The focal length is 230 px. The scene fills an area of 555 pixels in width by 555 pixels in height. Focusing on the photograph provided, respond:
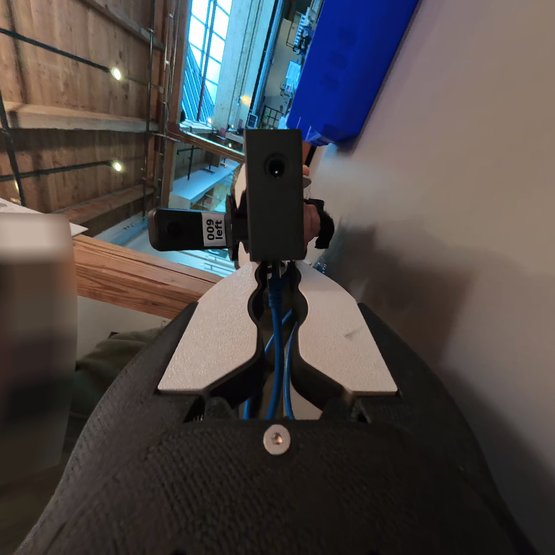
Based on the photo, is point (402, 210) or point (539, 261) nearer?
point (539, 261)

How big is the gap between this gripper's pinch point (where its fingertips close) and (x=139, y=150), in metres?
5.85

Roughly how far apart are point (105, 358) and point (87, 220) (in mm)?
4524

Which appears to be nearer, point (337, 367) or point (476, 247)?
point (337, 367)

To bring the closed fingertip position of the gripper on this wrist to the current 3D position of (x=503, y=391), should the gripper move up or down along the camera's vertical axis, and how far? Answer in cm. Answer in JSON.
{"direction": "down", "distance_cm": 4.9}

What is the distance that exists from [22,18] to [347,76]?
3845mm

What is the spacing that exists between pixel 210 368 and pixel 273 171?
0.08 meters

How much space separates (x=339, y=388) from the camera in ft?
0.21

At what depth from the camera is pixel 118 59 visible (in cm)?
348.2

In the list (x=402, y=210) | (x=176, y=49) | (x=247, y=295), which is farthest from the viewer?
(x=176, y=49)

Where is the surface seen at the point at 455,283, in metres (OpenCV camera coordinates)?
(0.088, 0.003, 0.116)

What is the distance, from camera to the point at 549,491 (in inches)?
2.64

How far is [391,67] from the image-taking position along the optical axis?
292 millimetres

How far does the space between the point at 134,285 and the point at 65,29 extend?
379.0 centimetres

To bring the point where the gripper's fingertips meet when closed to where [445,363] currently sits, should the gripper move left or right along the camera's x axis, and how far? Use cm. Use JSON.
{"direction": "right", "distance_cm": 7.8}

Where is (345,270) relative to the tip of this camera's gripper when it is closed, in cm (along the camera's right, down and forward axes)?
(7.0, 0.0, 9.6)

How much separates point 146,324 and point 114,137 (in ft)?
10.31

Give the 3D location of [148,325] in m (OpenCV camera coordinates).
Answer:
(-1.997, 0.746, 3.611)

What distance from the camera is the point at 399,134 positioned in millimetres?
219

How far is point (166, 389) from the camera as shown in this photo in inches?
2.50

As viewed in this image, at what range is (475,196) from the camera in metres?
0.12

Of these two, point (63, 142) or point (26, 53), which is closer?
point (26, 53)

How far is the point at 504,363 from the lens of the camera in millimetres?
86

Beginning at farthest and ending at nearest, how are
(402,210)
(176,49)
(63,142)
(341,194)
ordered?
(176,49)
(63,142)
(341,194)
(402,210)

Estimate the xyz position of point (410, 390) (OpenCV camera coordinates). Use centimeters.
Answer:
(3.6, 3.1, 6.4)

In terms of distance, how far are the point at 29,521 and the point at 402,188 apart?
18.59 inches

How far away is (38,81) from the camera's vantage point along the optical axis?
252.1 centimetres
